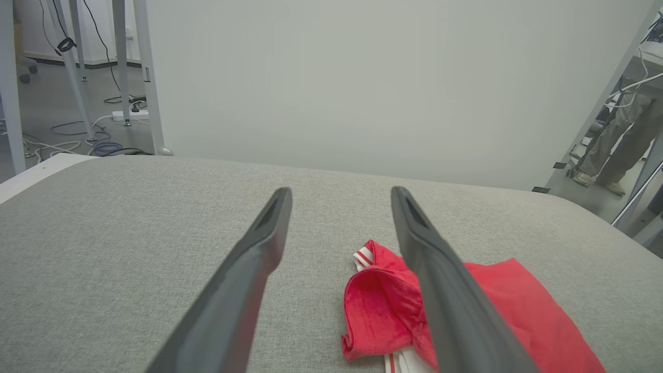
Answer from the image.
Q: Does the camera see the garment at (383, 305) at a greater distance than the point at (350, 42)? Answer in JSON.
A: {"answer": false}
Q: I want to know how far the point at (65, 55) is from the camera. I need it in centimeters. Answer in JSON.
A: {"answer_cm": 99.1}
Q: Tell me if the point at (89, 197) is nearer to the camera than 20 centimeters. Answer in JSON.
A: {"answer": false}
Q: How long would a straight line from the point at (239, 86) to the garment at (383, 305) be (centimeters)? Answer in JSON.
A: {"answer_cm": 60.6}
